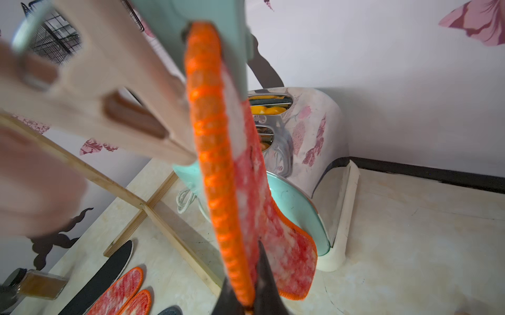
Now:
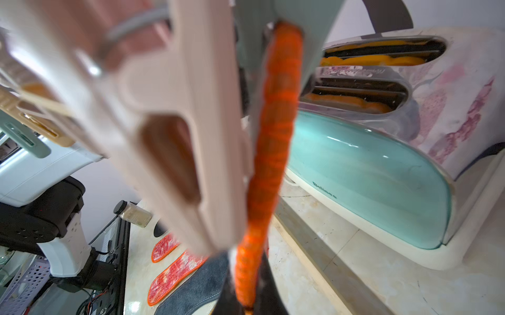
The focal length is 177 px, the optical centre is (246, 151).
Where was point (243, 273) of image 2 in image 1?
moved
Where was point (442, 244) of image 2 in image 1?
[330, 247]
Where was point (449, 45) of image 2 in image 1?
[295, 100]
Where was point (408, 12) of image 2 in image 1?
[278, 75]
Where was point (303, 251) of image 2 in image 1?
hidden
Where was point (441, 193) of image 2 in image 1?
[306, 208]
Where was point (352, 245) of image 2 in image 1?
hidden
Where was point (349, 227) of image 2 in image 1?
hidden
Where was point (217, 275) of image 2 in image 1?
out of view
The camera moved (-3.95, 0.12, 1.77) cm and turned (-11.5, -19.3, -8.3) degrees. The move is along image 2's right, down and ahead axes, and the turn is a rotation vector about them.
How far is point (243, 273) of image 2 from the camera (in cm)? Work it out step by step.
Match in image 1: it moved, so can't triangulate
Estimated depth ≈ 6.4 cm
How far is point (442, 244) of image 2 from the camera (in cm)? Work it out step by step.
Match in image 1: (330, 247)
Lens distortion: small, but non-square pixels can throw off triangulation
Estimated depth ≈ 18.9 cm
